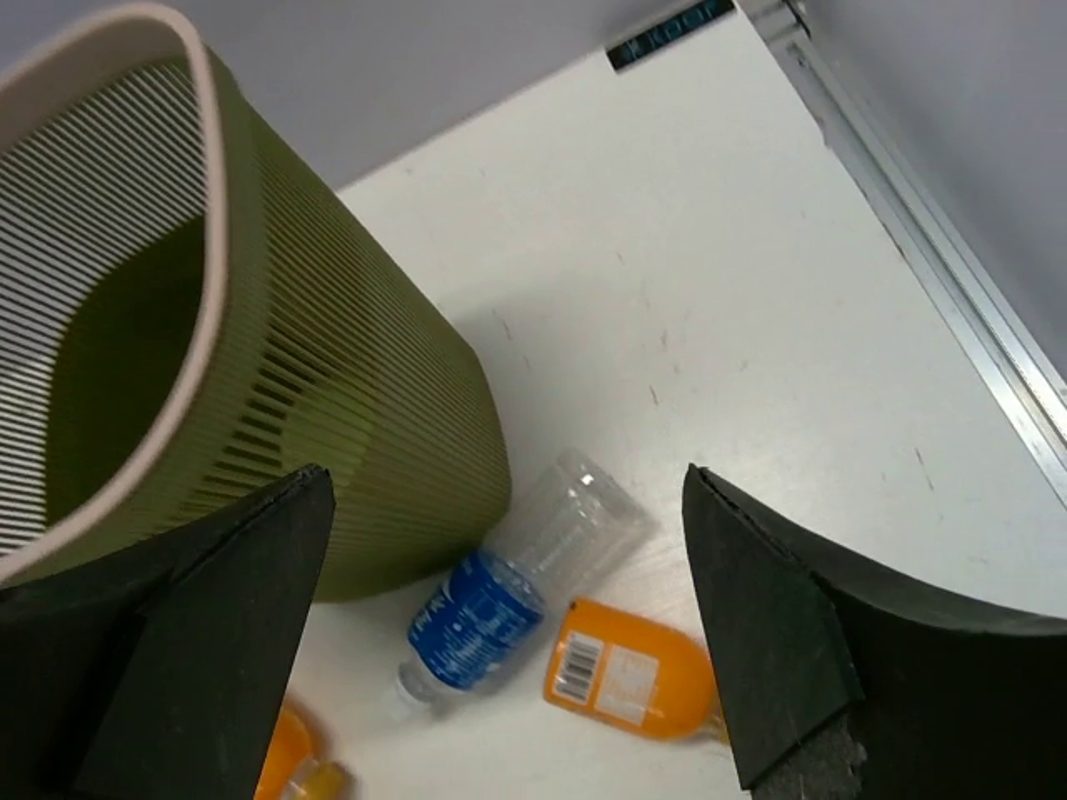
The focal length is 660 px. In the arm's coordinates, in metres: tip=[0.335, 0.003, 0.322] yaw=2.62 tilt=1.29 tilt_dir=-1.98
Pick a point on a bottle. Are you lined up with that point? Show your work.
Bottle: pixel (624, 670)
Going straight down, the gripper lands at: (703, 602)
Gap right in the picture ≈ -0.037 m
Gap up in the picture ≈ -0.041 m
Picture right, in the arm's axes = (cos(yaw), sin(yaw)) = (cos(2.62), sin(2.62)) = (-0.867, 0.498)
Picture up, in the arm's axes = (-sin(yaw), cos(yaw)) = (-0.498, -0.867)
Move = gap right × picture right + gap up × picture up = -0.037 × (-0.867, 0.498) + (-0.041) × (-0.498, -0.867) = (0.052, 0.017) m
New position = tip + move = (0.335, 0.003) + (0.052, 0.017) = (0.387, 0.020) m
Distance to move = √(0.052² + 0.017²) = 0.055 m
Lined up (within 0.02 m)? 0.055 ≥ 0.02, so no
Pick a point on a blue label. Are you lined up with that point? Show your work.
Blue label: pixel (487, 607)
Going straight down, the gripper lands at: (703, 602)
Gap right in the picture ≈ -0.122 m
Gap up in the picture ≈ -0.004 m
Picture right, in the arm's axes = (cos(yaw), sin(yaw)) = (cos(2.62), sin(2.62)) = (-0.867, 0.498)
Picture up, in the arm's axes = (-sin(yaw), cos(yaw)) = (-0.498, -0.867)
Move = gap right × picture right + gap up × picture up = -0.122 × (-0.867, 0.498) + (-0.004) × (-0.498, -0.867) = (0.108, -0.057) m
New position = tip + move = (0.335, 0.003) + (0.108, -0.057) = (0.443, -0.054) m
Distance to move = √(0.108² + (-0.057)²) = 0.122 m
Lined up (within 0.02 m)? 0.122 ≥ 0.02, so no
